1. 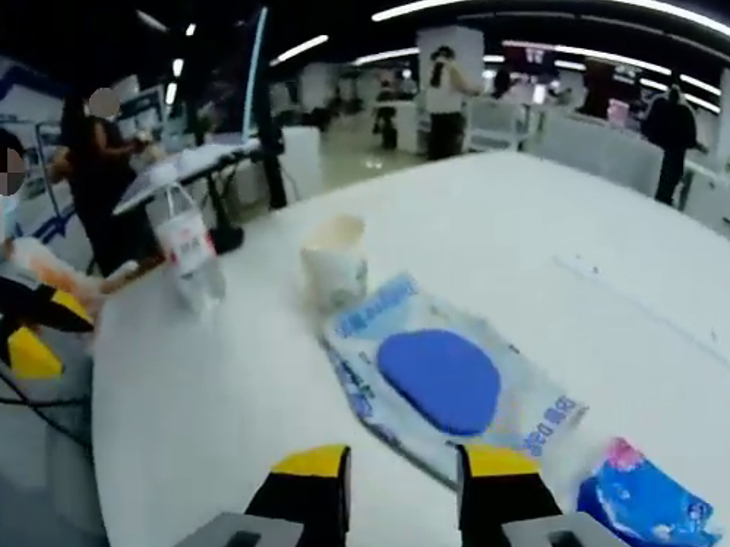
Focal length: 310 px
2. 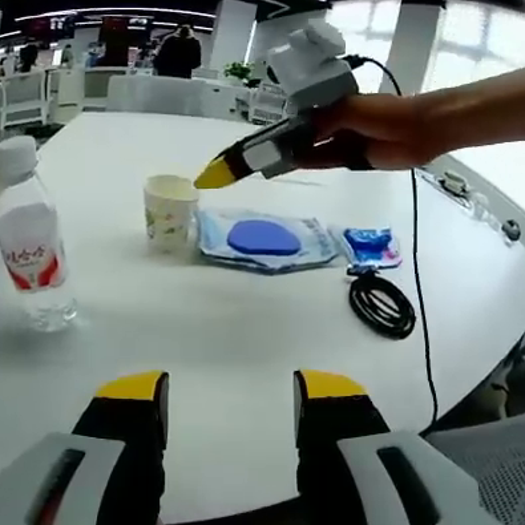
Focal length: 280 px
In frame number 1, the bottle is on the left.
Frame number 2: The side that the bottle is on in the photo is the left.
